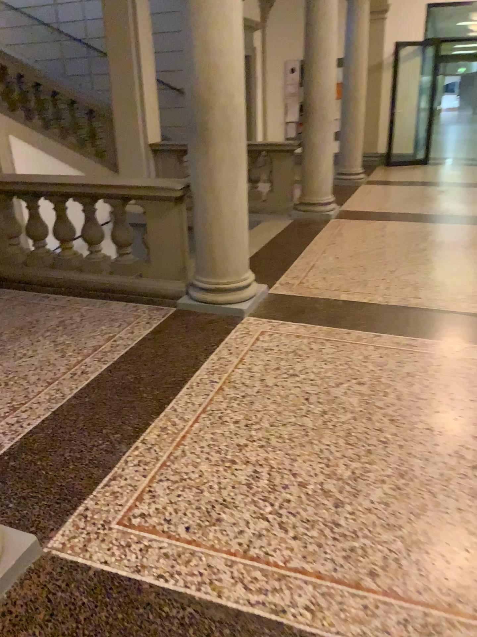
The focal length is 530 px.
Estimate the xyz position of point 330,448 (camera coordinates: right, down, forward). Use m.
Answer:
(0.40, 0.59, 2.30)

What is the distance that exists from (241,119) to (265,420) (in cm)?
199

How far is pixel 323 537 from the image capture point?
6.02 feet

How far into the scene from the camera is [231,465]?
220 centimetres

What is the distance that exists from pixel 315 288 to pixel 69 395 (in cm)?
211

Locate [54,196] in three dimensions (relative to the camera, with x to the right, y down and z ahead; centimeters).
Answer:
(-143, -90, 414)

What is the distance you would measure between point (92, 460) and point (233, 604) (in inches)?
36.4

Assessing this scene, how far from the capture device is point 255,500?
201cm

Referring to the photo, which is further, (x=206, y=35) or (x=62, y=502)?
(x=206, y=35)

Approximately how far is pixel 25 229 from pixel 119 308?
1275 mm

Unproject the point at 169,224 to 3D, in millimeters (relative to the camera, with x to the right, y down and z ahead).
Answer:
(-502, -641, 3879)

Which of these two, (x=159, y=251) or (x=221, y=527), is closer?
(x=221, y=527)

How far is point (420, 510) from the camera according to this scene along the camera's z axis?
194 centimetres

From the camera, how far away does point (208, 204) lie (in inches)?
140

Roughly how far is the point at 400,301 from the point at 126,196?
2162mm

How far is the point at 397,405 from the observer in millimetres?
2594

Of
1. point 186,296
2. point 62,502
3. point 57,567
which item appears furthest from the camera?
point 186,296

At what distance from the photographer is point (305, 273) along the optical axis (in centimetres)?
446

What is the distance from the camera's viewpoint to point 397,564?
1.72 metres

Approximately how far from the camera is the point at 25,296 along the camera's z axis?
425cm

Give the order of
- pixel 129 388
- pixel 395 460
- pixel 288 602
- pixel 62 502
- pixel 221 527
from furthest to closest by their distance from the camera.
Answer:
pixel 129 388 > pixel 395 460 > pixel 62 502 > pixel 221 527 > pixel 288 602

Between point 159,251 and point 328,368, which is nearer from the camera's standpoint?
point 328,368

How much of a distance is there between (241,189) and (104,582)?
8.48 ft
